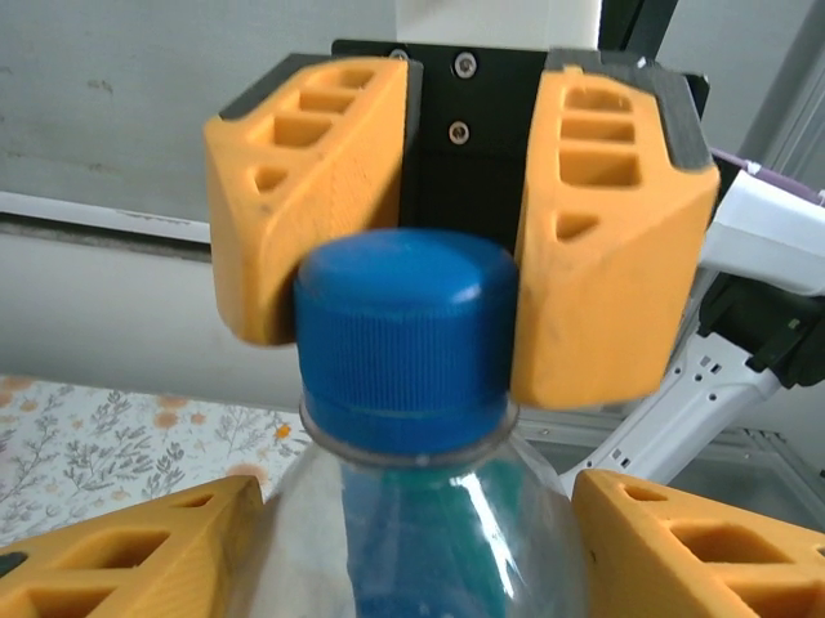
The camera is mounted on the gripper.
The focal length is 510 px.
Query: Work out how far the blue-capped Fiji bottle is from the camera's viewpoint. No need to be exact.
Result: 6cm
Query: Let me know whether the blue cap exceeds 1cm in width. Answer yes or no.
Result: yes
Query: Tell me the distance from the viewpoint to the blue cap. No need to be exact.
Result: 5cm
